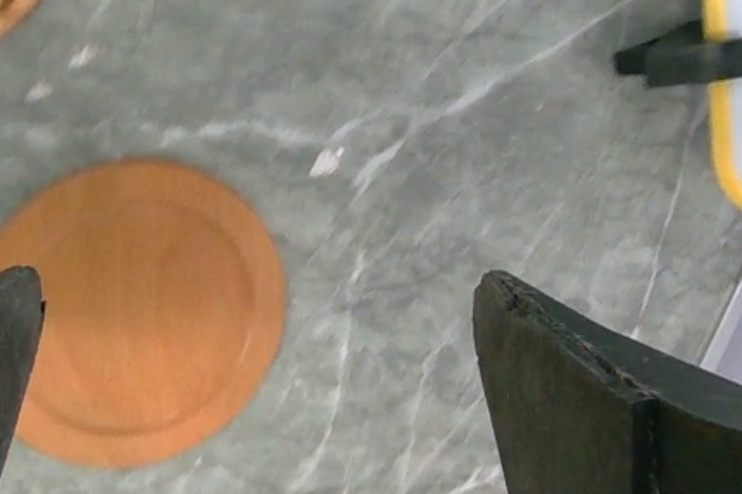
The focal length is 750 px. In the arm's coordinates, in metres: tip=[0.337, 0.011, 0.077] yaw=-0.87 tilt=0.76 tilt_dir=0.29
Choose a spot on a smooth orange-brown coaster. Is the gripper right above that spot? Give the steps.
Smooth orange-brown coaster: pixel (133, 308)
Where the gripper would land: (180, 217)
Offset right in the image ≈ -0.013 m
Offset up in the image ≈ -0.025 m
Image right, in the arm's axes = (cos(yaw), sin(yaw)) = (cos(-0.87), sin(-0.87)) = (0.645, -0.764)
Image up, in the arm's axes = (-sin(yaw), cos(yaw)) = (0.764, 0.645)
Move = offset right × image right + offset up × image up = -0.013 × (0.645, -0.764) + (-0.025) × (0.764, 0.645) = (-0.027, -0.006) m
Goal = tip + move = (0.337, 0.011) + (-0.027, -0.006) = (0.310, 0.005) m
Distance to move = √((-0.027)² + (-0.006)²) = 0.028 m
Lined up (within 0.02 m)? 0.028 ≥ 0.02, so no
